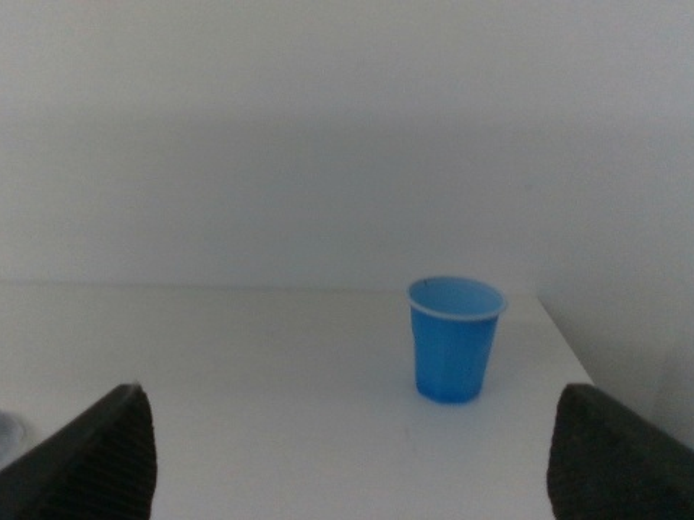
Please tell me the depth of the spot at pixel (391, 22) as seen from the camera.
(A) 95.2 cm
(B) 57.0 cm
(B) 57.0 cm
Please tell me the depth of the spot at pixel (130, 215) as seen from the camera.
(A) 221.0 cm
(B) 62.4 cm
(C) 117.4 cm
(B) 62.4 cm
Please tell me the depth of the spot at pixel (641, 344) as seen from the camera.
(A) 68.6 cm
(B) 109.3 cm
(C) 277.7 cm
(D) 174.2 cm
(A) 68.6 cm
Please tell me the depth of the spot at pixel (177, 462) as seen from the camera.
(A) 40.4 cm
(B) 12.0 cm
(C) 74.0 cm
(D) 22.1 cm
(A) 40.4 cm
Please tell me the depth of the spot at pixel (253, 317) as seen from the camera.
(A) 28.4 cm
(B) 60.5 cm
(B) 60.5 cm
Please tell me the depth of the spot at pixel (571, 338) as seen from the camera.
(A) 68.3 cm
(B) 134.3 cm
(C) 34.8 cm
(A) 68.3 cm
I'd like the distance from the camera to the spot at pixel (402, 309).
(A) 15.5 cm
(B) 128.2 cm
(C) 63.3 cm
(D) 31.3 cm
(C) 63.3 cm
